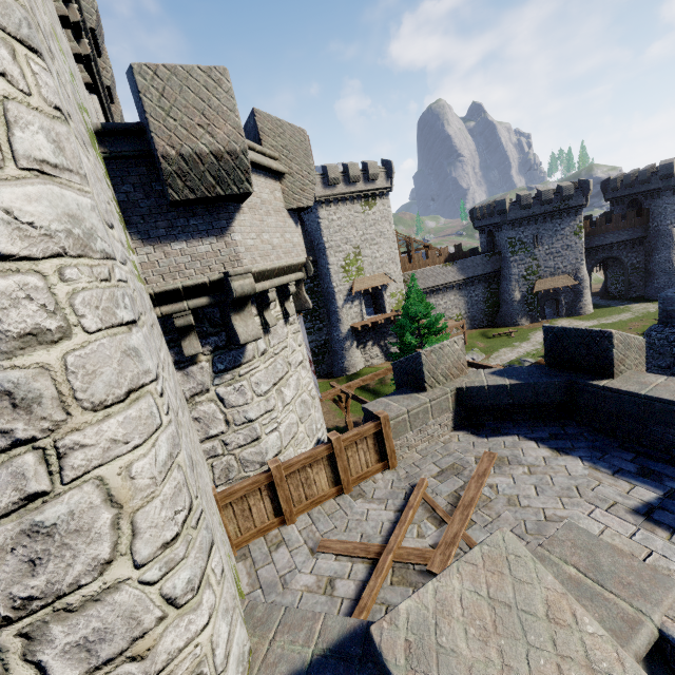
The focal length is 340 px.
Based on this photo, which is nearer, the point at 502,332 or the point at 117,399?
the point at 117,399

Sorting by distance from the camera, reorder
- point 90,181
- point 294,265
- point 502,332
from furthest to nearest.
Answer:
1. point 502,332
2. point 294,265
3. point 90,181

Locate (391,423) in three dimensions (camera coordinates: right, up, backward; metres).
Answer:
(1.12, -1.77, -6.96)

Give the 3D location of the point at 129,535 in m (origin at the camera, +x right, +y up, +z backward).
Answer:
(-1.31, -1.25, -2.12)

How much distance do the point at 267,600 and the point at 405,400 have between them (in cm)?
438

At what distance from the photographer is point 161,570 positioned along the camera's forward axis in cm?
227

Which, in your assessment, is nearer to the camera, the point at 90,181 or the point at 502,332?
the point at 90,181

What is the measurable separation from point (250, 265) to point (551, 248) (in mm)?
49717

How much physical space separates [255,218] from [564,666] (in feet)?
23.9

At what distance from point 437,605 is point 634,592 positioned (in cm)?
209

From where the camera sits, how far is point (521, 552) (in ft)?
8.48

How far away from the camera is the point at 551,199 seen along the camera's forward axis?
139 ft

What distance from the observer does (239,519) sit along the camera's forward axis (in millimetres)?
5711

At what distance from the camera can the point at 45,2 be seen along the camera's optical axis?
383 cm

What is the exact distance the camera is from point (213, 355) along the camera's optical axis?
6.67m

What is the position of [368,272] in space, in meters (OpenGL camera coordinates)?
(3.67, 7.65, -39.81)

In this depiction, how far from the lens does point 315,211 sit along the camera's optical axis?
119 ft

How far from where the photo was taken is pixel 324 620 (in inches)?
130

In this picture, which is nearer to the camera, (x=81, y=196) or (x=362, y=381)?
(x=81, y=196)

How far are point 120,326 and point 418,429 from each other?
6.35 m

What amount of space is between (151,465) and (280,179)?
752cm

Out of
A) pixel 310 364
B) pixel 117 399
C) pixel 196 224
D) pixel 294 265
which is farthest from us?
pixel 310 364

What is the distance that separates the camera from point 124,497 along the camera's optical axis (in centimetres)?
211
